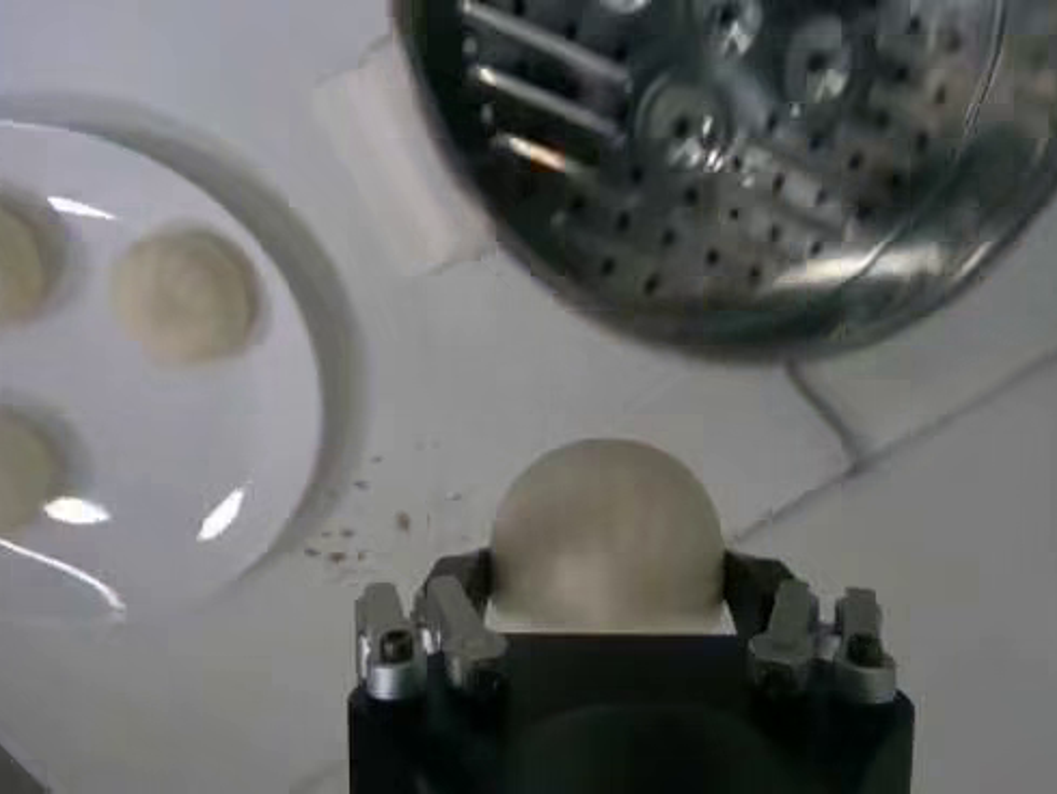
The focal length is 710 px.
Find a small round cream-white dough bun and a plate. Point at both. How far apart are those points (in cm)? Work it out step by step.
Small round cream-white dough bun: at (184, 275), depth ≈ 41.9 cm
Plate: at (188, 443), depth ≈ 48.0 cm
Difference in the image plane ≈ 10.9 cm
Depth difference = 48.0 - 41.9 = 6.1 cm
Straight-line distance = sqrt(difference in the image plane^2 + depth difference^2) = sqrt(10.9^2 + 6.1^2) = 12.5 cm
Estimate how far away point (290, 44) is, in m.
0.426
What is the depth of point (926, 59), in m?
0.336
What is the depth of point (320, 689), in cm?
55.9
